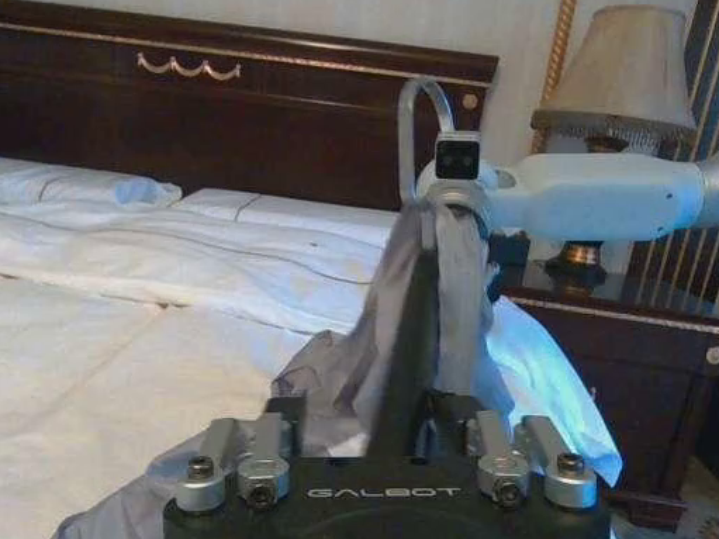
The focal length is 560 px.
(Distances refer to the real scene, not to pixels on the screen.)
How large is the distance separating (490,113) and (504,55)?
0.584 ft

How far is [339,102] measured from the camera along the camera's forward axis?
1784 millimetres

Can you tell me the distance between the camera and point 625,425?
4.723 ft

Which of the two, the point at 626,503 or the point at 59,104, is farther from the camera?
the point at 59,104

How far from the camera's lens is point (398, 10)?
175.9 cm

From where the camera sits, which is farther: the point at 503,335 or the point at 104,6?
the point at 104,6

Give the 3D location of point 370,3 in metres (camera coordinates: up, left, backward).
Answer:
(0.839, -0.035, -1.760)

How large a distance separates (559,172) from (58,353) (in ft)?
1.972

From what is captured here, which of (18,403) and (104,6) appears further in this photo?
(104,6)

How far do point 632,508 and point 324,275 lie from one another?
1114 mm

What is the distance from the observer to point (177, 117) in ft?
5.988

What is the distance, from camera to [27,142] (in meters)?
1.876

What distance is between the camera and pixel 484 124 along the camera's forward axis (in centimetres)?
182.1

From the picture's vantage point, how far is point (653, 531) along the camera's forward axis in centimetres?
145.4

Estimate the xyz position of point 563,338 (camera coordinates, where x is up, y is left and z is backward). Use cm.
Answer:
(-17.3, -50.8, -139.5)

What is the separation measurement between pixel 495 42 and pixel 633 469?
130.5 centimetres

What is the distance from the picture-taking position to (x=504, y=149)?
1.826m

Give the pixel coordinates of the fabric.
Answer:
(459,310)
